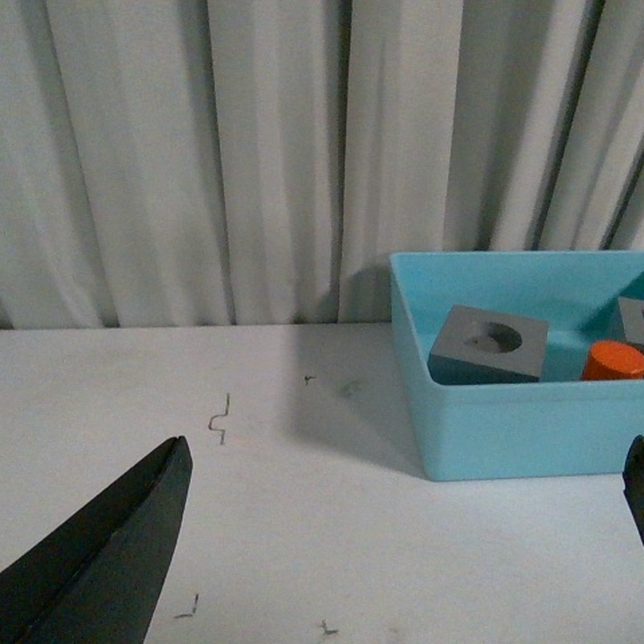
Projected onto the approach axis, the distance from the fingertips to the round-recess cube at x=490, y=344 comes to 32.6 centimeters.
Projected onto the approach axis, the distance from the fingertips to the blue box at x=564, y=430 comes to 23.1 centimeters.
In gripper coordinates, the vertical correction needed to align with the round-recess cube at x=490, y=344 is 17.8 centimeters down.
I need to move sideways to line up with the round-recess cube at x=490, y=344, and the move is 11.7 centimeters to the right.
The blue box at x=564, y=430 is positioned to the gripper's right.
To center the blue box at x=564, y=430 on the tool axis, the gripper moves 15.3 centimeters to the right and 19.6 centimeters down.
